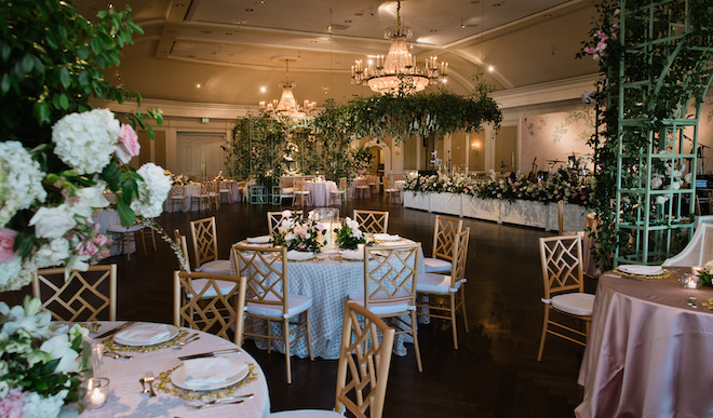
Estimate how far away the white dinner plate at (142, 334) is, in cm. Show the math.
Edges: (114, 334), (177, 334)
Actual size across the view ≈ 25.8 cm
Size in the image = 177 − 114 = 63 px
Focal length ≈ 500 px
Depth = focal length × actual size ÷ size in the image = 500 × 25.8 ÷ 63 = 204.8 cm
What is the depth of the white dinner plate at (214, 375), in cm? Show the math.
Edges: (170, 376), (249, 371)
Actual size across the view ≈ 26.7 cm
Size in the image = √((249 − 170)² + (376 − 371)²) = 79 px
Depth = focal length × actual size ÷ size in the image = 500 × 26.7 ÷ 79 = 169.0 cm
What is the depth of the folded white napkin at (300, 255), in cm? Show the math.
Edges: (287, 254), (314, 257)
Actual size across the view ≈ 21.3 cm
Size in the image = √((314 − 287)² + (257 − 254)²) = 27 px
Depth = focal length × actual size ÷ size in the image = 500 × 21.3 ÷ 27 = 394.4 cm
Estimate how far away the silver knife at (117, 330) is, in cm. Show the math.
Edges: (96, 339), (135, 321)
Actual size across the view ≈ 19.1 cm
Size in the image = √((135 − 96)² + (339 − 321)²) = 43 px
Depth = focal length × actual size ÷ size in the image = 500 × 19.1 ÷ 43 = 222.1 cm
